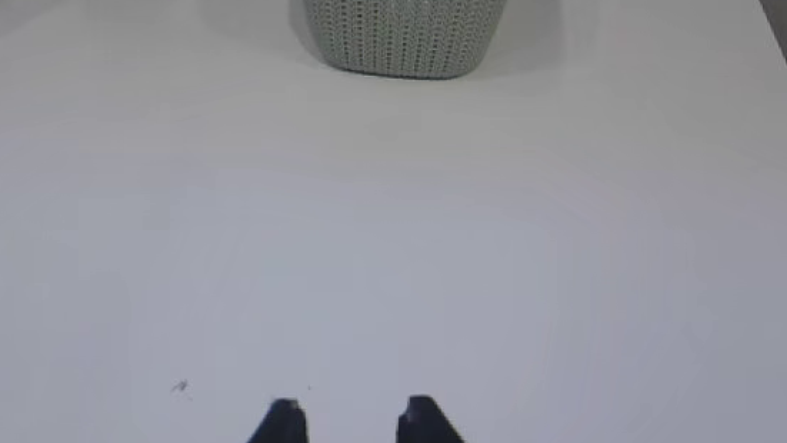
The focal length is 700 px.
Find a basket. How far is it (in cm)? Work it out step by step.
Pixel: (410, 29)
Edge pixels: (306, 17), (500, 17)
Size in pixels = 500 - 306 = 194 px
Actual size ≈ 13.3 cm
Depth = focal length * actual size / size in pixels = 700 * 13.3 / 194 = 48.0 cm
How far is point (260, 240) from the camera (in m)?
0.419
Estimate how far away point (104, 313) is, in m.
0.387
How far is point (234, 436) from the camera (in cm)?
34.4
